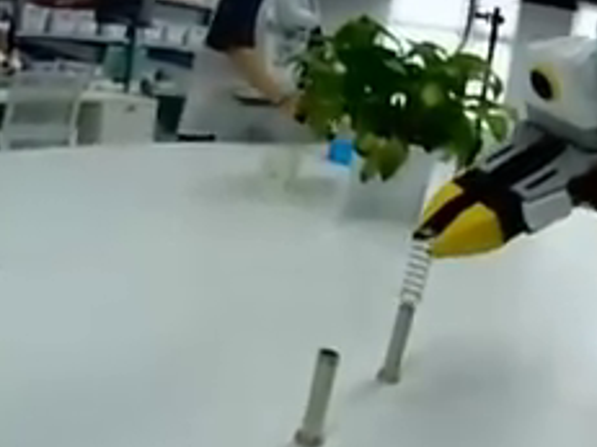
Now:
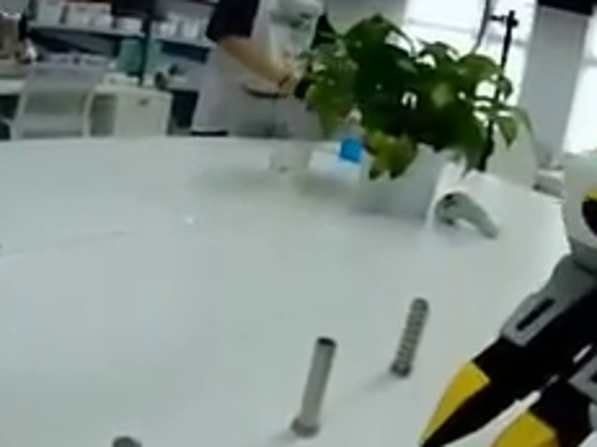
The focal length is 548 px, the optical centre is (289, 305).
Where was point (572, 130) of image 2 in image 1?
hidden
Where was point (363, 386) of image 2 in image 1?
[352, 392]
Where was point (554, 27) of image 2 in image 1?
[539, 23]
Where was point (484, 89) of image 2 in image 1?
[473, 87]
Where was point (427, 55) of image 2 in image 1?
[416, 55]
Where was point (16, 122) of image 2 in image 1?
[3, 132]
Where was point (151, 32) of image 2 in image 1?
[136, 38]
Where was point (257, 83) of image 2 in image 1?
[246, 90]
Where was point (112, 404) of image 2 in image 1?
[110, 419]
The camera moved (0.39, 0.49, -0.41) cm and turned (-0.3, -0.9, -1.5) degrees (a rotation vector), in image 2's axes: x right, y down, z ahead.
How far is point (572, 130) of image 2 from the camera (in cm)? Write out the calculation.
In image 1: hidden, so can't triangulate
Estimated depth ≈ 444.3 cm
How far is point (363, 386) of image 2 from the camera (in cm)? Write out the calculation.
In image 1: (352, 392)
Lens distortion: small
Corrected for the turn = (352, 392) rotated by (0.3, 0.9, 1.5) degrees = (358, 391)
Parallax in x = 358 − 363 = -5 px, too small to triangulate
Estimated depth ≈ 36.5 cm
